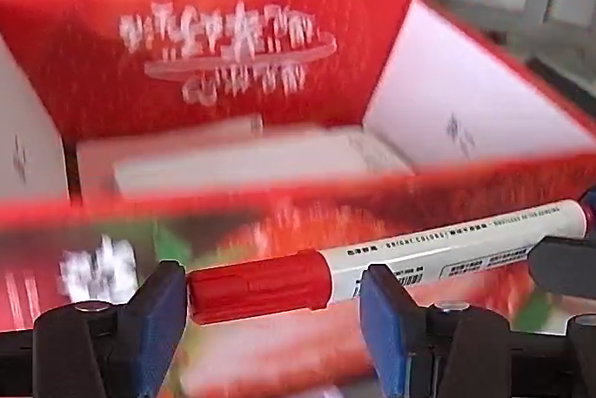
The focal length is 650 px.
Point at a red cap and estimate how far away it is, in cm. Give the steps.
Location: (285, 283)
Endpoints: (256, 261), (264, 314)
Span in pixels = sqrt((264 - 256)^2 + (314 - 261)^2) = 54 px
Actual span: about 1.3 cm
Distance from the camera = focal length * actual span / span in pixels = 650 * 1.3 / 54 = 15.6 cm
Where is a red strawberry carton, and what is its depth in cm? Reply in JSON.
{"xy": [54, 67], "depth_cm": 40.6}
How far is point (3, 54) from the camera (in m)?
0.38
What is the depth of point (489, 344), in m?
0.09
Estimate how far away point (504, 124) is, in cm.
36.0
